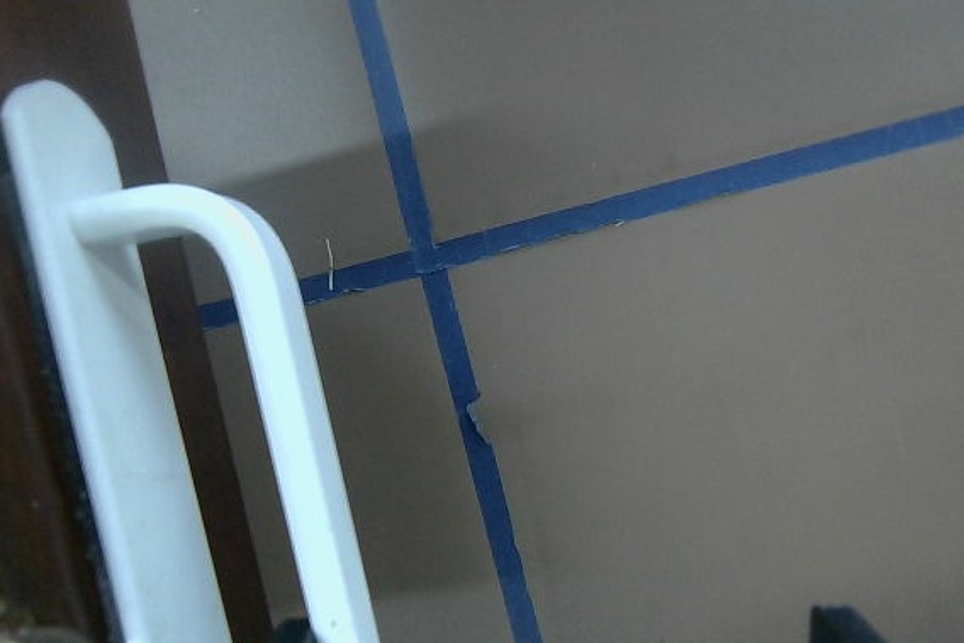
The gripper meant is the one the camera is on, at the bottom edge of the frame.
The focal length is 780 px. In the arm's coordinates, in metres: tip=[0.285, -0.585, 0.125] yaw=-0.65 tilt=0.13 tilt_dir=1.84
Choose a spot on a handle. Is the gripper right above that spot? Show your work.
Handle: pixel (85, 221)
Spot straight below the gripper: (575, 493)
Offset right in the image ~ -0.085 m
Offset up in the image ~ 0.082 m
Image right, in the arm's axes = (cos(yaw), sin(yaw)) = (cos(-0.65), sin(-0.65)) = (0.796, -0.605)
Image up, in the arm's axes = (-sin(yaw), cos(yaw)) = (0.605, 0.796)
Move = offset right * image right + offset up * image up = -0.085 * (0.796, -0.605) + 0.082 * (0.605, 0.796) = (-0.018, 0.117) m
Target = tip + move = (0.285, -0.585) + (-0.018, 0.117) = (0.267, -0.468) m
Length of the move = sqrt((-0.018)**2 + 0.117**2) = 0.118 m
Lined up (within 0.02 m)? 0.118 >= 0.02, so no
